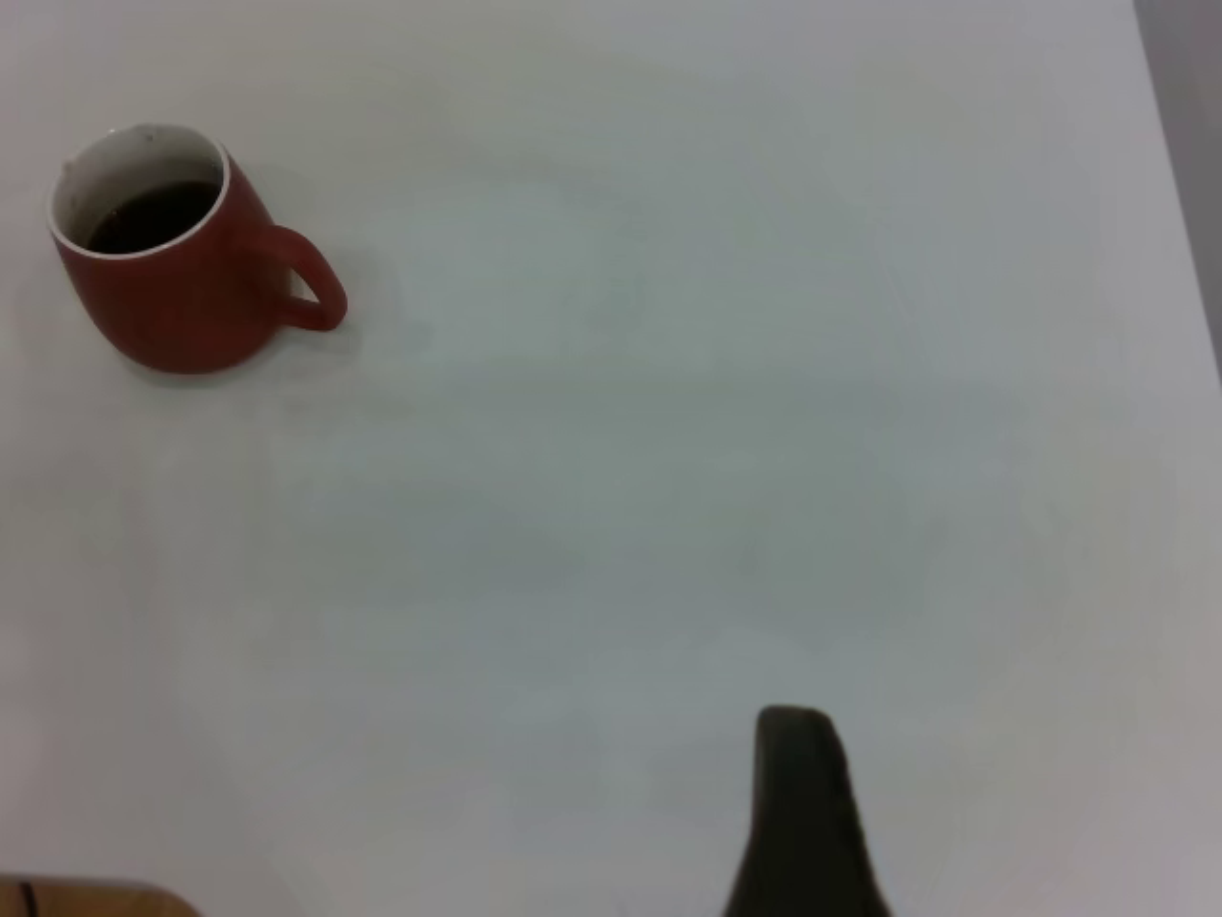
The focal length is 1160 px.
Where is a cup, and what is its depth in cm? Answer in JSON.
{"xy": [182, 285], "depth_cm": 51.4}
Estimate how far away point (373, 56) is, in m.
0.68
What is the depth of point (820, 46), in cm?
67.8
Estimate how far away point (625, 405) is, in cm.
55.7
